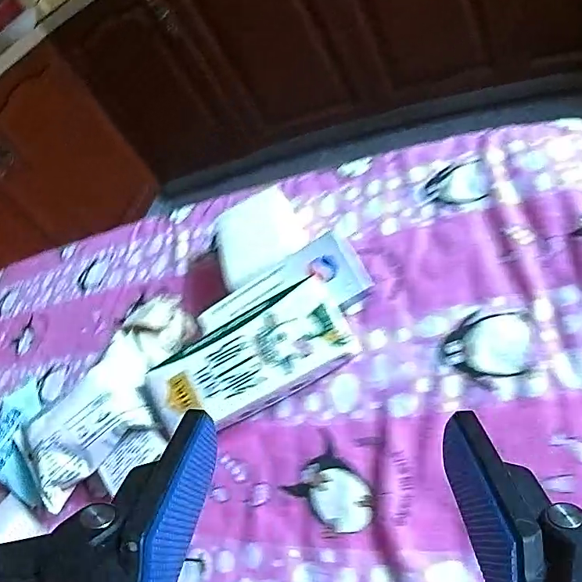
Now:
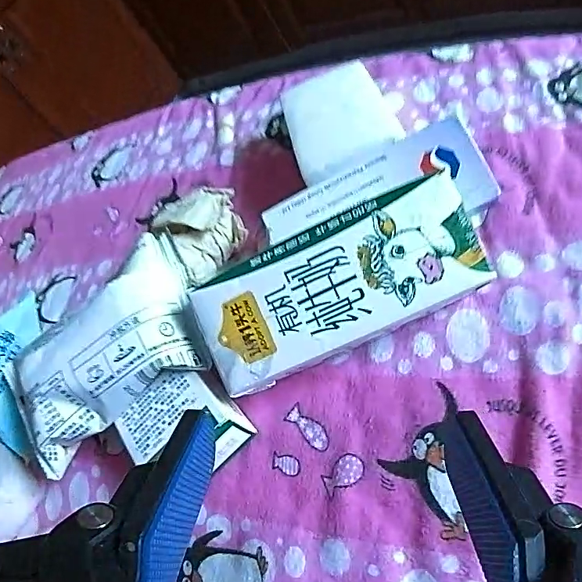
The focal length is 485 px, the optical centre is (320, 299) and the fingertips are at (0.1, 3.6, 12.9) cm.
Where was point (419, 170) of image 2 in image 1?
[305, 275]
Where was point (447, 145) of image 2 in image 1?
[329, 253]
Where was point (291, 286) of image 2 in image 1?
[211, 366]
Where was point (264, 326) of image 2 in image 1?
[195, 394]
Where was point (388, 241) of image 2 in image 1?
[273, 330]
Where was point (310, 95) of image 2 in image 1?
[238, 218]
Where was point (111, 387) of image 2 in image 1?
[94, 441]
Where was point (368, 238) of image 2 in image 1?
[260, 329]
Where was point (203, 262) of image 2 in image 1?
[158, 351]
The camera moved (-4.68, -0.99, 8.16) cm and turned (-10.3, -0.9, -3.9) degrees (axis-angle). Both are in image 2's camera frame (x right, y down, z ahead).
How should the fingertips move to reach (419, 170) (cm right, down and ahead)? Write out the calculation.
Match in image 1: (305, 275)
Lens distortion: small
Without the rotation = (305, 275) rotated by (10.3, 0.9, 3.9) degrees = (317, 185)
Parallax in x = 317 - 419 = -102 px
Pixels from centre = 317 - 320 = -3 px
Depth = (focal length * move right - pixels from centre * move ahead) / parallax = (485 * (-4.68) - (-3) * 8.16) / (-102) = (-2269.8 - (-24.48)) / (-102) = -2245.32 / (-102) = 22.0 cm
Right of the camera: about 4.7 cm
Down from the camera: about -6.2 cm
Offset = (right, down, depth) - fingertips = (4.7, -6.2, 22.0) - (0.1, 3.6, 12.9) = (4.6, -9.8, 9.1) cm
Would the fingertips close on that exact spot? no
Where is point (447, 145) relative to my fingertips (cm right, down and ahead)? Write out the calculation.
Match in image 1: (329, 253)
Lens distortion: too large to triangulate
Estimated depth: about 21.5 cm
Right of the camera: about 6.0 cm
Down from the camera: about -7.3 cm
Offset = (right, down, depth) - fingertips = (6.0, -7.3, 21.5) - (0.1, 3.6, 12.9) = (5.9, -10.9, 8.6) cm
Would the fingertips close on that exact spot? no
